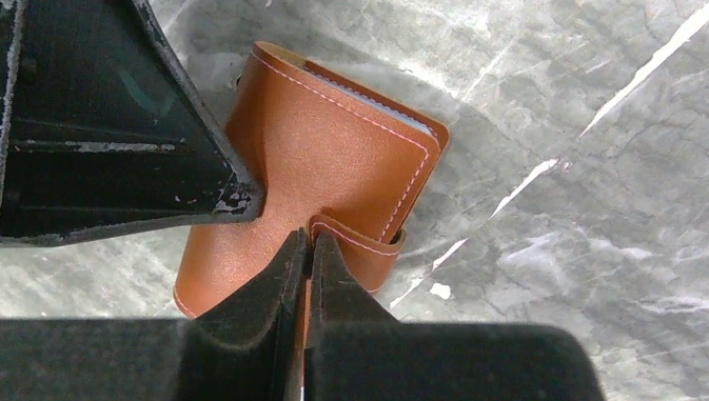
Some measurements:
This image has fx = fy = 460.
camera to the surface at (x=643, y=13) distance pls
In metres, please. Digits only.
0.135
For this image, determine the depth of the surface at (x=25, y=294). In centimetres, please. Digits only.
24.4
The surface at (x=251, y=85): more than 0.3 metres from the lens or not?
no
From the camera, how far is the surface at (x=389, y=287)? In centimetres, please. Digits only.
18.3
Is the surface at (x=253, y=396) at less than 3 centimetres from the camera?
no
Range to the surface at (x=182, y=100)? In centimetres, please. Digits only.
12.1
